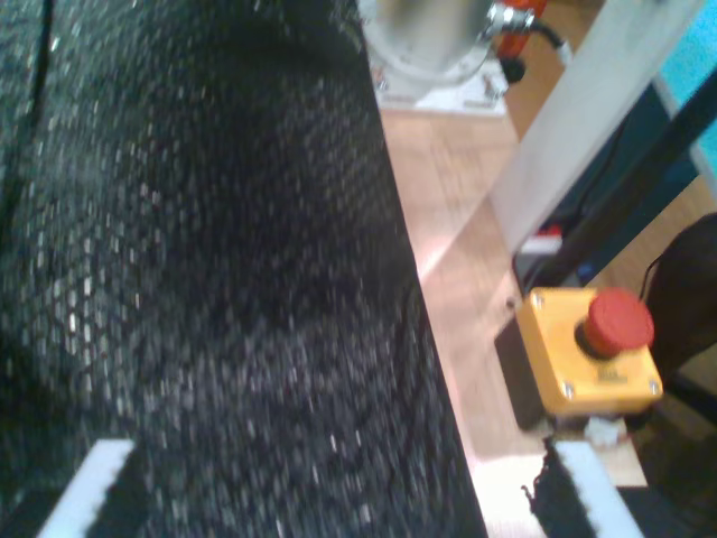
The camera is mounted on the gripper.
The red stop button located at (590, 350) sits 395 mm from the camera.
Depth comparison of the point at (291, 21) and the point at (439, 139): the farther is the point at (439, 139).
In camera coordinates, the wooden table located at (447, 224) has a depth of 529 mm.
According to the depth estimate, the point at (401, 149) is 563 mm from the camera.
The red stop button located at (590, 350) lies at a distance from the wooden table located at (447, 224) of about 170 mm.
